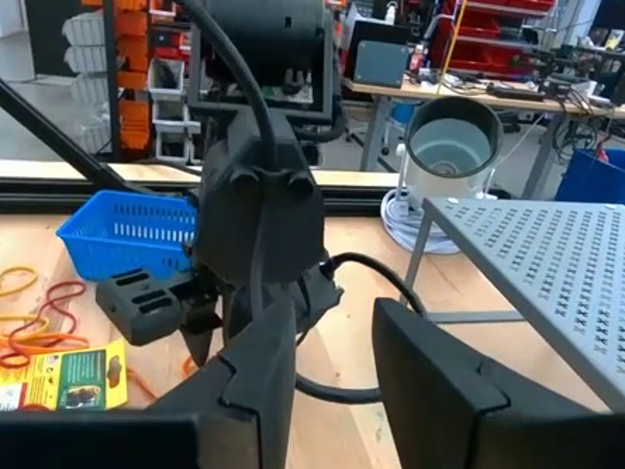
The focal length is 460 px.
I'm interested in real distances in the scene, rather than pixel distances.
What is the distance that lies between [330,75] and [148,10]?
222.1 centimetres

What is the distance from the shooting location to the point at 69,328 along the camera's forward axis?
0.393 m

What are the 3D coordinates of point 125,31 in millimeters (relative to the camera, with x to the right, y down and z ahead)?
(-940, -1019, 2230)

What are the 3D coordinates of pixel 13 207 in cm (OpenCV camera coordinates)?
(-37.8, -3.4, 55.0)

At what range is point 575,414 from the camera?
57 millimetres

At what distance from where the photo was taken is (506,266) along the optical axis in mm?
321

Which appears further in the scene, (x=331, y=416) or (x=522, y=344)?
(x=522, y=344)

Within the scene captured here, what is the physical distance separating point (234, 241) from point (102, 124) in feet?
8.878

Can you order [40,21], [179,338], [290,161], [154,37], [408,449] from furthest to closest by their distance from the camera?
1. [40,21]
2. [154,37]
3. [179,338]
4. [290,161]
5. [408,449]

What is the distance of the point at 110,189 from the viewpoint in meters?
0.576

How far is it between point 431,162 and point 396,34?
178.4 cm

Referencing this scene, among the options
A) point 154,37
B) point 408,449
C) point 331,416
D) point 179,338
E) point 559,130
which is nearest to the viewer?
point 408,449

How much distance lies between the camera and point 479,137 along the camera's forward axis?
554mm

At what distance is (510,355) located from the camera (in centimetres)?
45.2

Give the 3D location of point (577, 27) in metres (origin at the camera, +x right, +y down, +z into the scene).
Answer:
(2.809, -2.198, 4.959)

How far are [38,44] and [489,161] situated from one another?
165.57 inches

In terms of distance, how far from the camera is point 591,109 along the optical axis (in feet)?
8.208

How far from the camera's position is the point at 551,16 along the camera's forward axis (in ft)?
16.594

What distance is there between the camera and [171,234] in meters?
0.537

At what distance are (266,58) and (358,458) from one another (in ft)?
0.894

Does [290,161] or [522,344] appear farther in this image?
[522,344]

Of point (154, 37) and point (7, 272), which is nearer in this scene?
point (7, 272)
